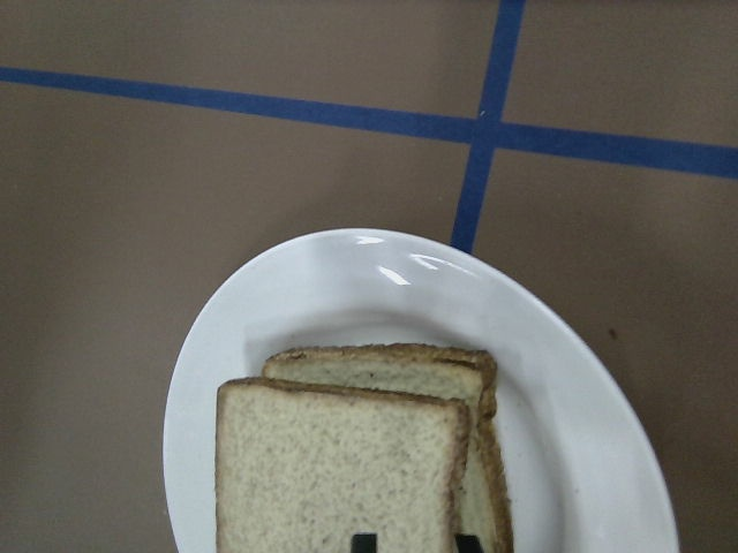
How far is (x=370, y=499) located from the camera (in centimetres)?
19.2

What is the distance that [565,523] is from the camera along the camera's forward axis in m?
0.190

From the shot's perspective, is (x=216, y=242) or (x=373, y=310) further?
(x=216, y=242)

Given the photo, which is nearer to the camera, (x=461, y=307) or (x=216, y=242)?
(x=461, y=307)

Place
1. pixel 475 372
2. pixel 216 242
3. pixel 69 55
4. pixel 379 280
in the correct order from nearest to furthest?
pixel 475 372 → pixel 379 280 → pixel 216 242 → pixel 69 55

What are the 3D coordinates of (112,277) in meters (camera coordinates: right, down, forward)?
(-0.161, 0.001, 0.332)

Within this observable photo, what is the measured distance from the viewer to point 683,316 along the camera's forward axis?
18.6cm

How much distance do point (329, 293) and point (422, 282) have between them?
0.043 m

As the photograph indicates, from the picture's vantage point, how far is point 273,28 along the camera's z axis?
0.265m

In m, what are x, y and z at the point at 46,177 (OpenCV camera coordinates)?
(-0.220, -0.066, 0.362)

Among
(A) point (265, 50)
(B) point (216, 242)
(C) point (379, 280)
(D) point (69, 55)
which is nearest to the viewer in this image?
(C) point (379, 280)

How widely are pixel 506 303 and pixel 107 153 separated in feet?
0.884

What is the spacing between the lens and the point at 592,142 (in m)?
0.198

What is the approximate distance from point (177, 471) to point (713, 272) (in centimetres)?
25.3

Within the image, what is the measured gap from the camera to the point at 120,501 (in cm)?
33.8

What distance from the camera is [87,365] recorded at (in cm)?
34.8

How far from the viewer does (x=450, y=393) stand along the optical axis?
19.3cm

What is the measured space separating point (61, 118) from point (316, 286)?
246mm

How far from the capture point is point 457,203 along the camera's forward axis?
224 mm

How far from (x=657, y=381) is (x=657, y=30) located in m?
0.124

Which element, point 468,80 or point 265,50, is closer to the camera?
point 468,80

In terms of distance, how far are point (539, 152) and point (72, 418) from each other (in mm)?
340

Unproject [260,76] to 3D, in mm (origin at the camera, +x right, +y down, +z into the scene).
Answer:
(-56, -101, 271)
